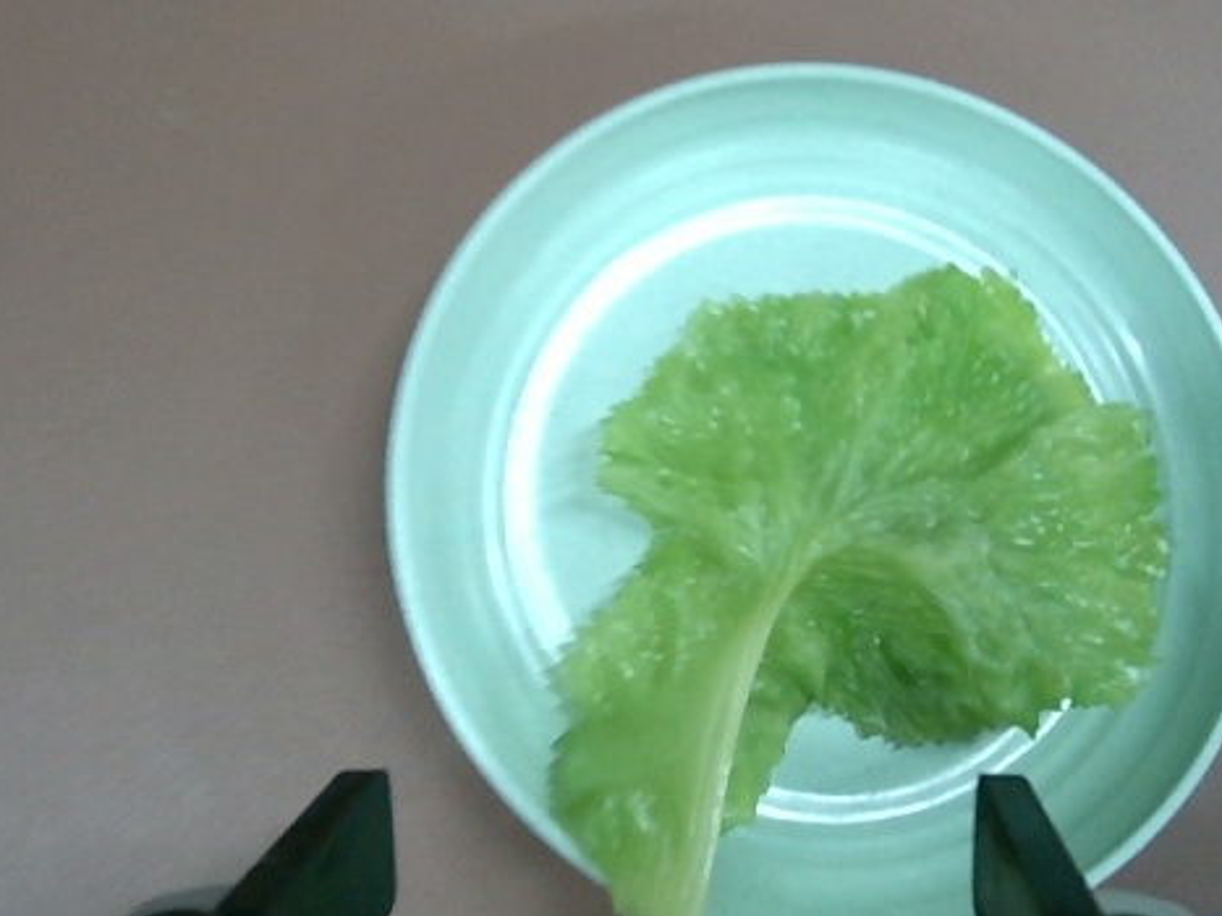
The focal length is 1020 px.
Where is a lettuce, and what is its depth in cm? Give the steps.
Pixel: (909, 543)
Opposite edges: (676, 349), (926, 742)
Span in the image = sqrt((926 - 676)^2 + (742 - 349)^2) = 466 px
True span: about 10.7 cm
Distance = focal length * true span / span in the image = 1020 * 10.7 / 466 = 23.4 cm
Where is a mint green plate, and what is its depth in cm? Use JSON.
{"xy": [775, 176], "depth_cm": 25.5}
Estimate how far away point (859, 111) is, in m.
0.25
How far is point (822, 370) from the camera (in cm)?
24.6
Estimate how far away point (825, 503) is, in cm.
23.2
